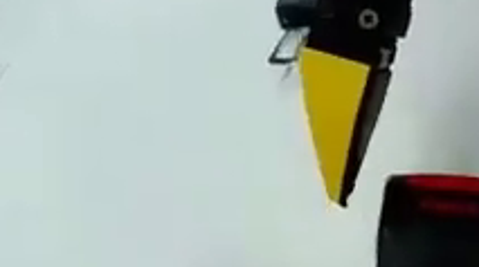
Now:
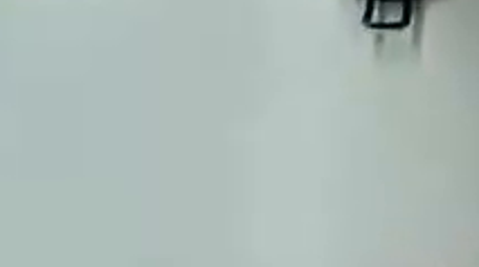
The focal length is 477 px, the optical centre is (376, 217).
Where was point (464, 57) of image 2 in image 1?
hidden
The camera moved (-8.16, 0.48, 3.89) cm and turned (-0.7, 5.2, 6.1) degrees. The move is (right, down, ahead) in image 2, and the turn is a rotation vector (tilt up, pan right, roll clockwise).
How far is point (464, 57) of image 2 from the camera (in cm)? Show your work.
Match in image 1: hidden, so can't triangulate
Estimated depth ≈ 20.0 cm
